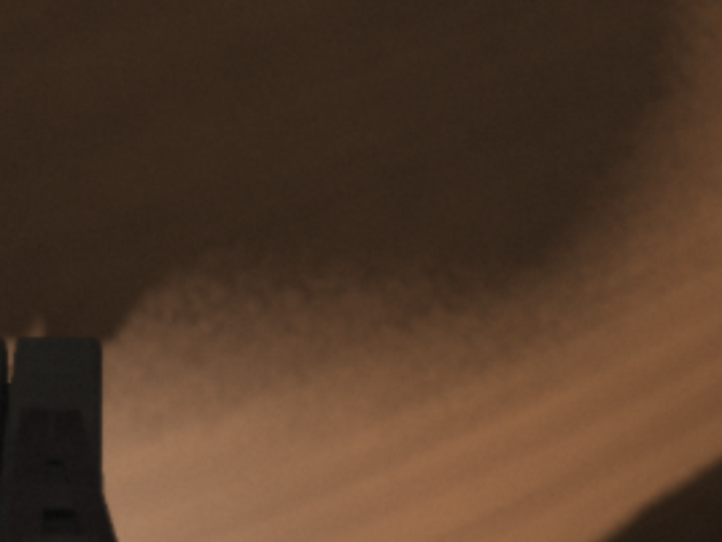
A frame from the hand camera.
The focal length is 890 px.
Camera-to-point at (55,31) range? 105 mm
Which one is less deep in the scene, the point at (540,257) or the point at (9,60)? the point at (9,60)
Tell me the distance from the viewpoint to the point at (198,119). 111 mm
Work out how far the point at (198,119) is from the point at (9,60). 25 mm
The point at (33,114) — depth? 106 mm
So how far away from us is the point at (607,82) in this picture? 126 mm
